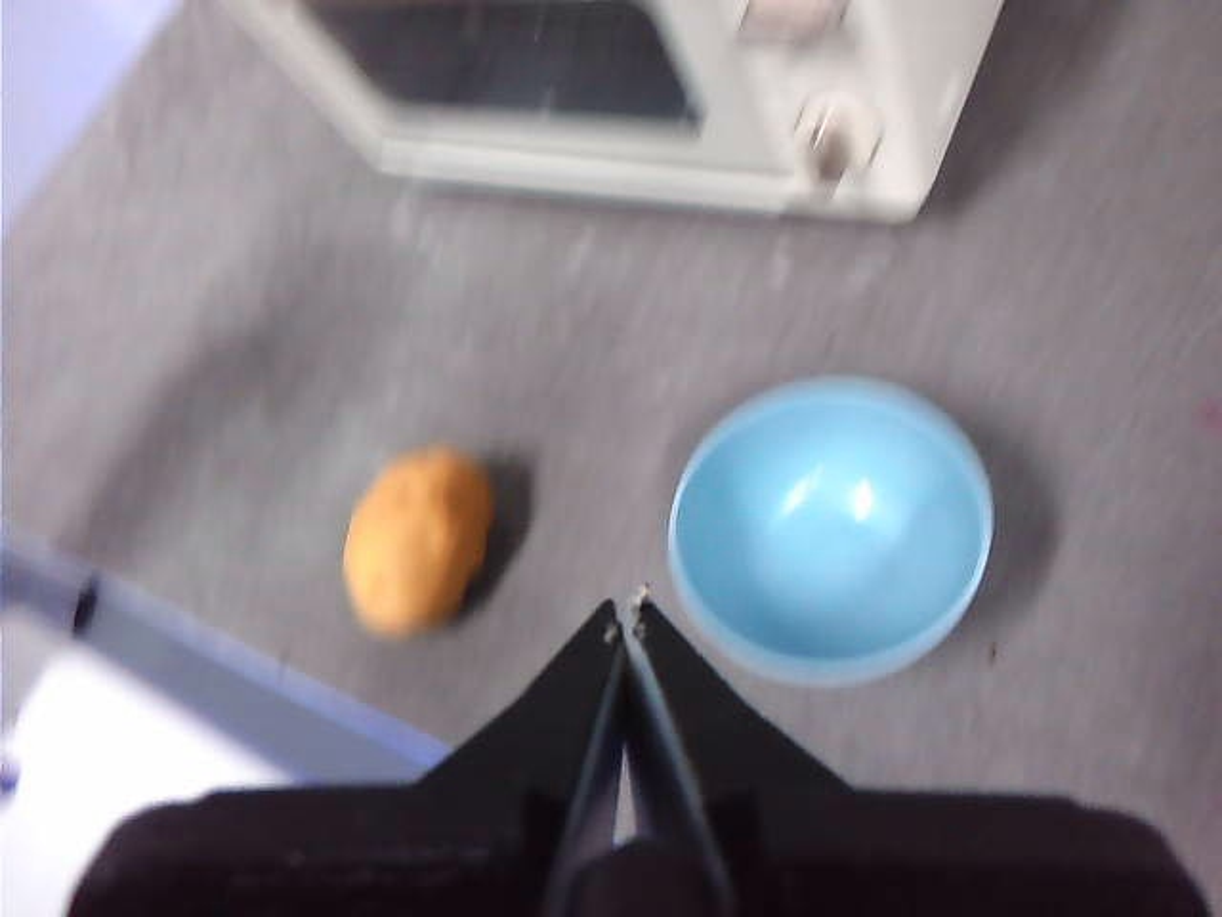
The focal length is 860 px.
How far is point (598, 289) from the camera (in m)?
0.492
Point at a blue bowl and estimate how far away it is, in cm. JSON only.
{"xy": [833, 507], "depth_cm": 37.8}
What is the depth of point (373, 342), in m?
0.541
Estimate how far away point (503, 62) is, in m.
0.440
